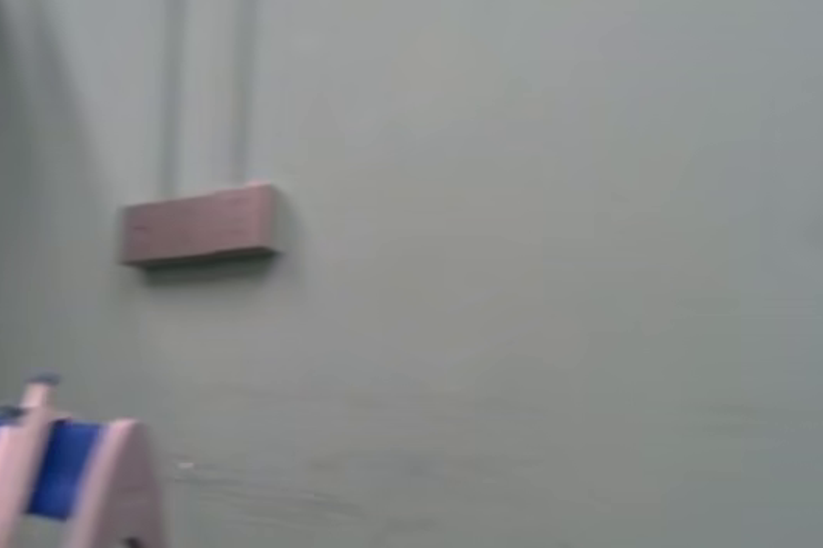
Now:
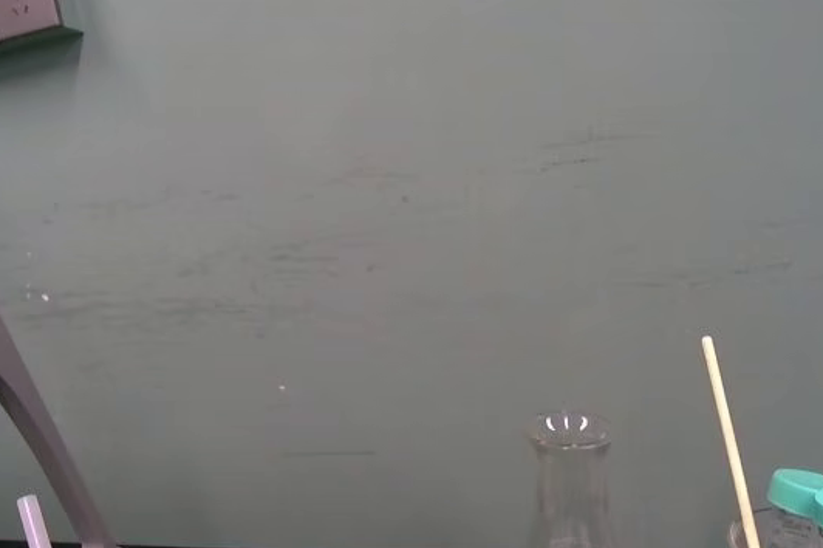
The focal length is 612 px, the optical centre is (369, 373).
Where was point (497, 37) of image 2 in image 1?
[653, 300]
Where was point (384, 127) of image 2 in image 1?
[533, 364]
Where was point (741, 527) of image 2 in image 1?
out of view
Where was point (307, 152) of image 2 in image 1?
[455, 375]
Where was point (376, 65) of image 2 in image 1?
[533, 309]
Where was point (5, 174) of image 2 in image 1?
[184, 353]
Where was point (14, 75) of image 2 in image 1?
[215, 277]
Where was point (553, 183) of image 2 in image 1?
[704, 441]
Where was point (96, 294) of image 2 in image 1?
[233, 471]
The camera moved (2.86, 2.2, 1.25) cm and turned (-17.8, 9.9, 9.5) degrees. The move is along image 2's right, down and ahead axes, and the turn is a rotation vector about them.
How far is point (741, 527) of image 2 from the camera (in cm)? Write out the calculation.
Match in image 1: out of view, so can't triangulate
Depth by eye ~ 29.3 cm
